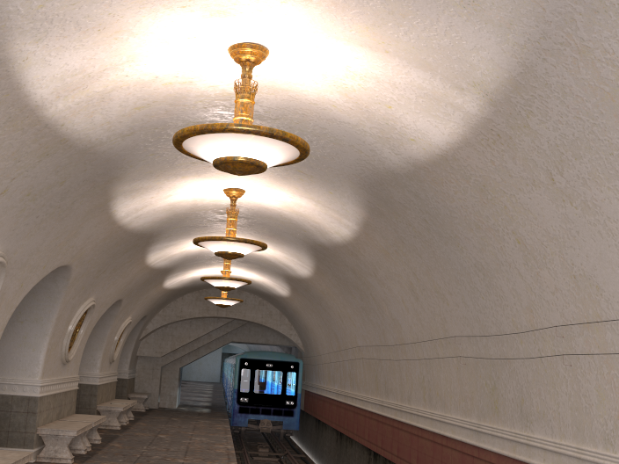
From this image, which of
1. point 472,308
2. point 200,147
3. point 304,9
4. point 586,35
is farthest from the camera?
point 472,308

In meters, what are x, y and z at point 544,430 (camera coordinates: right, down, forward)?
(2.06, 1.74, 6.94)

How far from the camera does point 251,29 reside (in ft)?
18.0

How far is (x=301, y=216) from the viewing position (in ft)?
37.2

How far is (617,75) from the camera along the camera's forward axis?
4.19 meters

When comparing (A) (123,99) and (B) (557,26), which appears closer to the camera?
(B) (557,26)

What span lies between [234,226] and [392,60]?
5.29m

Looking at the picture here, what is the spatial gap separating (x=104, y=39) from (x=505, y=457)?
5510 millimetres

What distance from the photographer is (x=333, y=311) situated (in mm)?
16360

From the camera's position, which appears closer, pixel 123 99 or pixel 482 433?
pixel 123 99

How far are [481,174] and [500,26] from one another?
1.94 meters

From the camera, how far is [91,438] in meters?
14.4

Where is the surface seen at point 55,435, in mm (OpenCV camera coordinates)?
(-3864, 3103, 11603)

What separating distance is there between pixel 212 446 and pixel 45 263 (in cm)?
720

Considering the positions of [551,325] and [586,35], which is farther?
[551,325]

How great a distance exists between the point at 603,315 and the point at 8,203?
201 inches

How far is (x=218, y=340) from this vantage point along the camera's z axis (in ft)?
87.9

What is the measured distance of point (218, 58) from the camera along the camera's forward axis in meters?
5.99

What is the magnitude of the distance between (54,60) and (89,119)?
1.33m

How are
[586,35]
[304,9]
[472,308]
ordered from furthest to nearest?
[472,308]
[304,9]
[586,35]

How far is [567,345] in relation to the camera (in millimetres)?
6376

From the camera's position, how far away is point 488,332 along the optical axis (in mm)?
8084

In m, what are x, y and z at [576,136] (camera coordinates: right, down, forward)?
(1.63, -0.58, 4.90)
